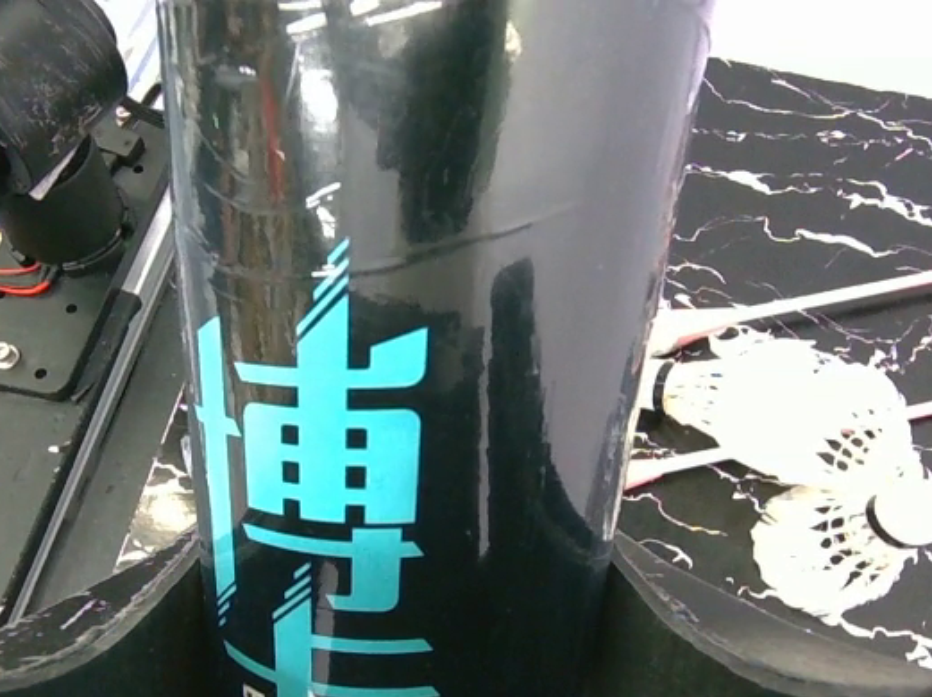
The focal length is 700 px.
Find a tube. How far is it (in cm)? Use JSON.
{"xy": [424, 192], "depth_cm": 6.6}
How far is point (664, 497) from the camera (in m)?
0.355
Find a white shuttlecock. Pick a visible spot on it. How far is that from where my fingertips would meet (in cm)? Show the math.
Where the fingertips would meet: at (404, 528), depth ≈ 14.9 cm
White shuttlecock: at (832, 553), depth ≈ 31.2 cm
Ahead = object depth - fingertip depth = 31.2 - 14.9 = 16.3 cm
Right of the fingertips ≈ 19.0 cm
Down from the fingertips ≈ 3.3 cm
Straight-line distance = √(ahead² + right² + down²) = √(16.3² + 19.0² + 3.3²) = 25.3 cm
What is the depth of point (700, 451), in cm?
35.7
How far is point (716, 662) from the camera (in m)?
0.071
